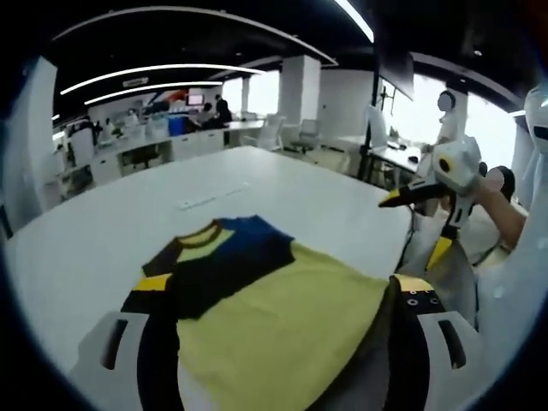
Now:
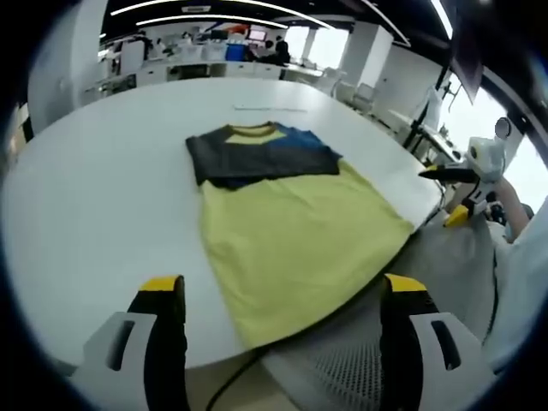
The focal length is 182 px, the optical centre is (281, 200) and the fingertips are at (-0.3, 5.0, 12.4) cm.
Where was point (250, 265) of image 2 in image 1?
[237, 385]
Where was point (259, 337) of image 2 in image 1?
out of view
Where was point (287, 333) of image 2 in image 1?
out of view
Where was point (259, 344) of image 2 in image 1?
out of view
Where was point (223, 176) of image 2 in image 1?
[183, 309]
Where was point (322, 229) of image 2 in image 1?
[291, 334]
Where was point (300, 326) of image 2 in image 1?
out of view
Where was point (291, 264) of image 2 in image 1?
[269, 374]
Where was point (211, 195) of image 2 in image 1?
[181, 328]
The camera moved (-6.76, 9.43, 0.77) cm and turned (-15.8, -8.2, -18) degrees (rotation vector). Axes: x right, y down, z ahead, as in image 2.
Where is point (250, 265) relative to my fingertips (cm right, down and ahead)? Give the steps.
Match in image 1: (237, 385)
Lens distortion: too large to triangulate
Depth by eye ≈ 20.3 cm
Right of the camera ≈ -3.6 cm
Down from the camera ≈ 7.6 cm
From the fingertips = (right, down, depth) - fingertips = (-3.6, 7.6, 20.3) - (-0.3, 5.0, 12.4) = (-3.3, 2.6, 7.9) cm
Between the fingers? no
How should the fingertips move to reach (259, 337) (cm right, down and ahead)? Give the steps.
Match in image 1: out of view, so can't triangulate
Depth by eye ≈ 14.2 cm
Right of the camera ≈ -2.2 cm
Down from the camera ≈ 13.7 cm
From the fingertips = (right, down, depth) - fingertips = (-2.2, 13.7, 14.2) - (-0.3, 5.0, 12.4) = (-1.9, 8.7, 1.8) cm
Between the fingers? no
